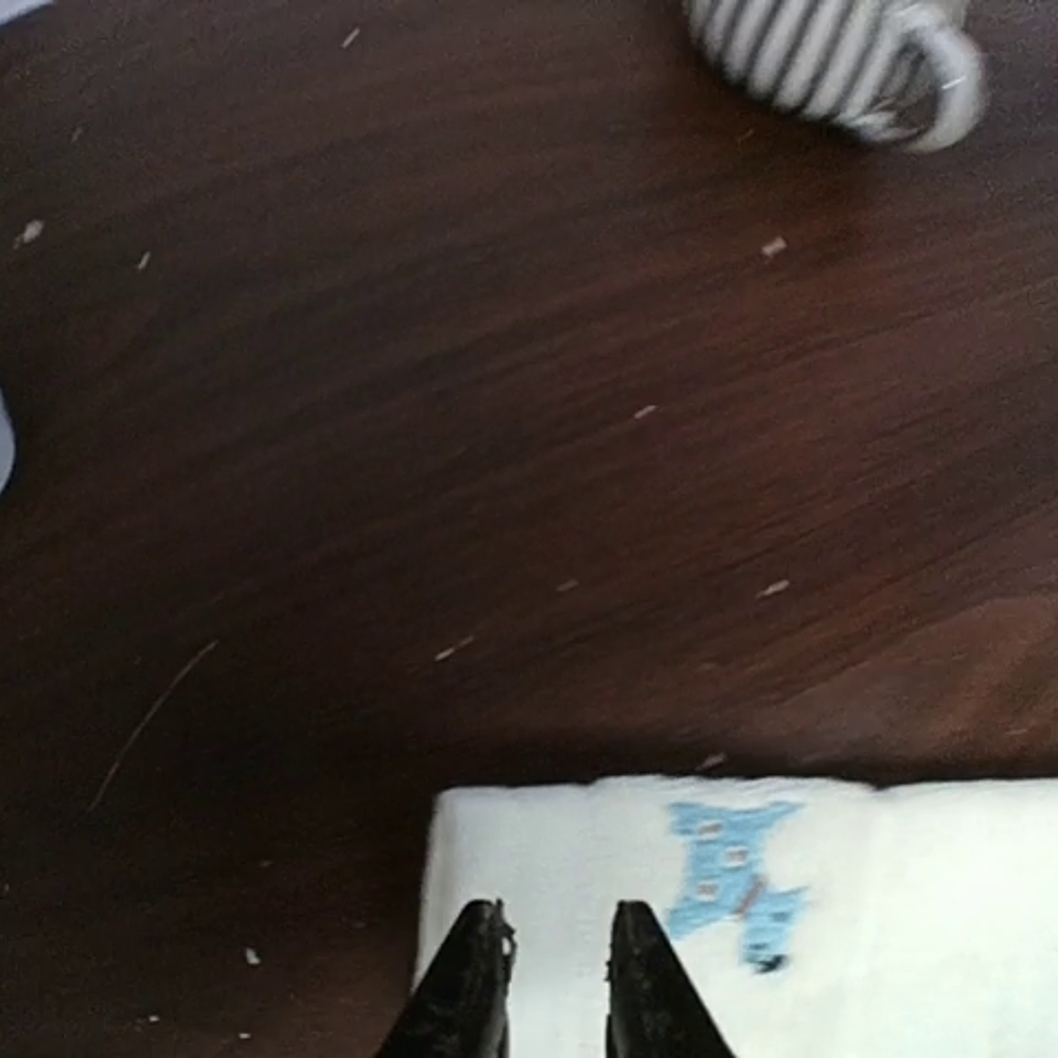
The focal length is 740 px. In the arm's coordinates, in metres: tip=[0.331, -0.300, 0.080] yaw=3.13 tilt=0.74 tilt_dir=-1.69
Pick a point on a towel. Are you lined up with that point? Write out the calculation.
Towel: at (860, 915)
Spot straight below the gripper: (526, 878)
Error right in the image ≈ 0.081 m
Error up in the image ≈ -0.014 m
Image right, in the arm's axes = (cos(yaw), sin(yaw)) = (cos(3.13), sin(3.13)) = (-1.000, 0.012)
Image up, in the arm's axes = (-sin(yaw), cos(yaw)) = (-0.012, -1.000)
Move = error right × image right + error up × image up = 0.081 × (-1.000, 0.012) + (-0.014) × (-0.012, -1.000) = (-0.081, 0.015) m
Target = tip + move = (0.331, -0.300) + (-0.081, 0.015) = (0.250, -0.285) m
Distance to move = √((-0.081)² + 0.015²) = 0.082 m
Lined up (within 0.02 m)? 0.082 ≥ 0.02, so no
